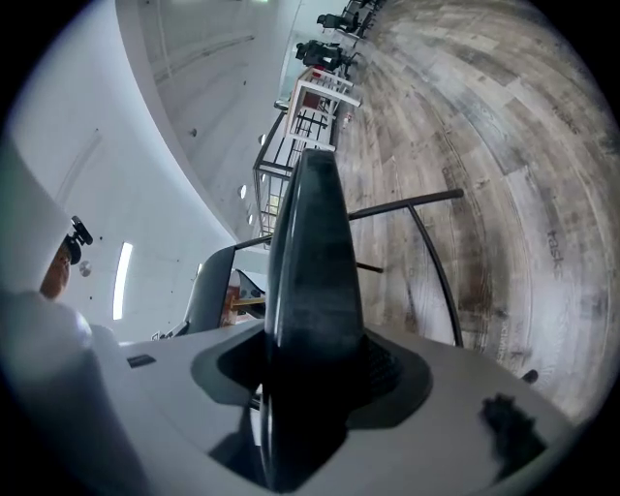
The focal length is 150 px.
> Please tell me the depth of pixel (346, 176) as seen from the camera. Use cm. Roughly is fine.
~126 cm
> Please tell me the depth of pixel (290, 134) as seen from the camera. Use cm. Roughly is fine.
~162 cm
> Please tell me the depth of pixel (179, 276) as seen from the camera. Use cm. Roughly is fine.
~381 cm
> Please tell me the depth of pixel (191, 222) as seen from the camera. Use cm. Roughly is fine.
~371 cm
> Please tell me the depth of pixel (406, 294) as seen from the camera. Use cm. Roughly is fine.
~47 cm
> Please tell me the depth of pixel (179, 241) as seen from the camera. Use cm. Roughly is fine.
~348 cm
